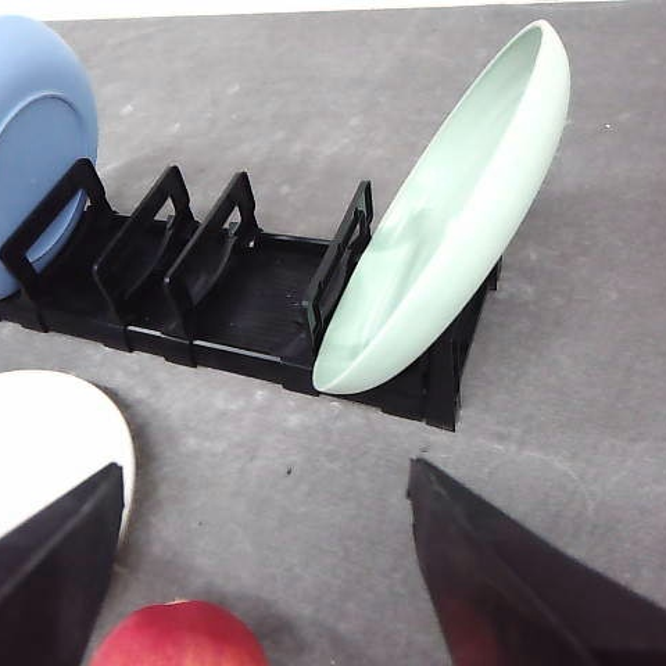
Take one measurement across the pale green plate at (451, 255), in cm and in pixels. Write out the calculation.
Physical span ≈ 16.5 cm
Opposite edges: (339, 393), (563, 49)
Span in pixels = sqrt((563 - 339)^2 + (393 - 49)^2) = 411 px
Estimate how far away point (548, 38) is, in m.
0.247
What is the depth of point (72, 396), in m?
0.400
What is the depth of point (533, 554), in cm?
8.8
